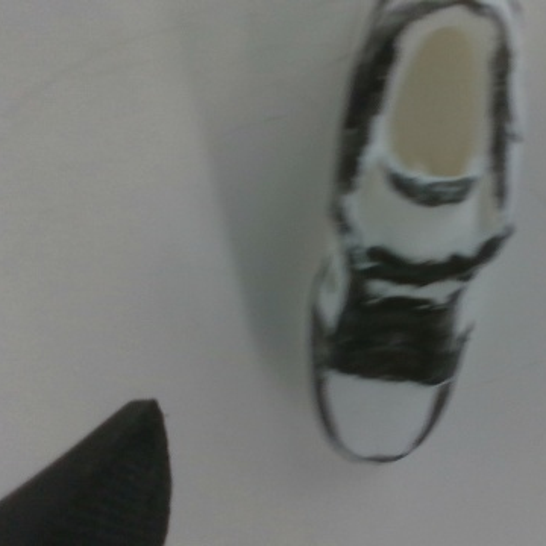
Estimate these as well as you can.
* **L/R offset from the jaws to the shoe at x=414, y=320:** 1.3 centimetres right
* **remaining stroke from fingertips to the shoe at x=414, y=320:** 8.4 centimetres
